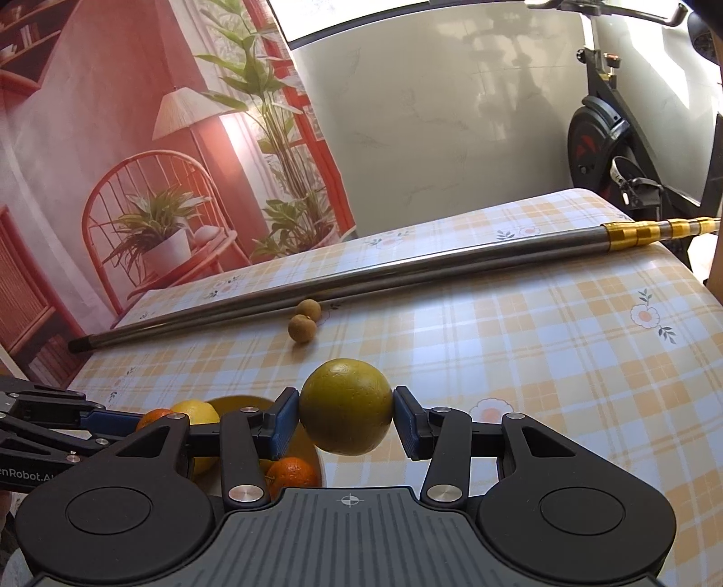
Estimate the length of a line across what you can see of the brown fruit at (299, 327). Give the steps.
Physical size: about 2.8 cm
Endpoints: (288, 322), (314, 335)
Apparent size = sqrt((314 - 288)^2 + (335 - 322)^2) = 29 px
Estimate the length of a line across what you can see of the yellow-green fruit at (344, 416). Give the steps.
Physical size: about 3.8 cm
Endpoints: (340, 454), (352, 359)
Apparent size = sqrt((352 - 340)^2 + (454 - 359)^2) = 96 px
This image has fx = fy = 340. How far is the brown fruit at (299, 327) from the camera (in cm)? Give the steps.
Distance = focal length * physical size / apparent size = 340 * 2.8 / 29 = 32.8 cm
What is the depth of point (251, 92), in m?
0.863
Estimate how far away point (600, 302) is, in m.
0.231
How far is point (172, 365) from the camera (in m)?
0.387
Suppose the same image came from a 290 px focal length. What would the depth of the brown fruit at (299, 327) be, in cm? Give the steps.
Distance = focal length * physical size / apparent size = 290 * 2.8 / 29 = 28.0 cm
